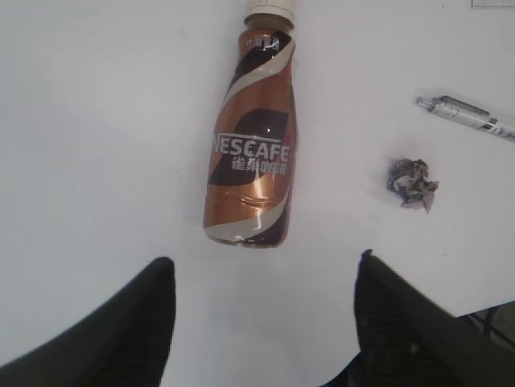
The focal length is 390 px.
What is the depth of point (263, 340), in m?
0.31
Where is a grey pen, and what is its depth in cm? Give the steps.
Pixel: (446, 106)
Endpoints: (464, 124), (470, 105)
Apparent span = sqrt((470 - 464)^2 + (124 - 105)^2) = 20 px
Physical span: about 1.5 cm
Distance from the camera = focal length * physical span / apparent span = 390 * 1.5 / 20 = 29.2 cm
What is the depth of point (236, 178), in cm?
24.2
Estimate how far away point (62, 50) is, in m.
0.28
